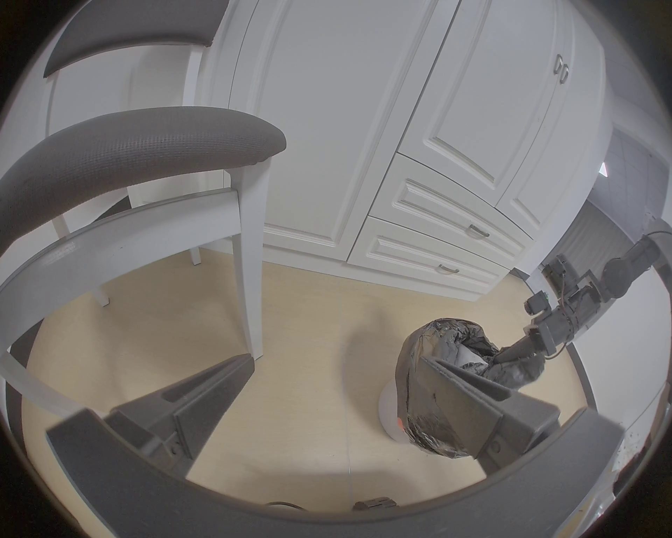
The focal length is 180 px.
Estimate depth: pixel column 351, row 142.
35.8 cm
Range to pixel column 178, row 342?
33.2 cm
Quick one: depth of pixel column 354, row 194?
44.7 cm
From the camera's point of view, is pixel column 365, row 222 more than 20 cm away?
Yes
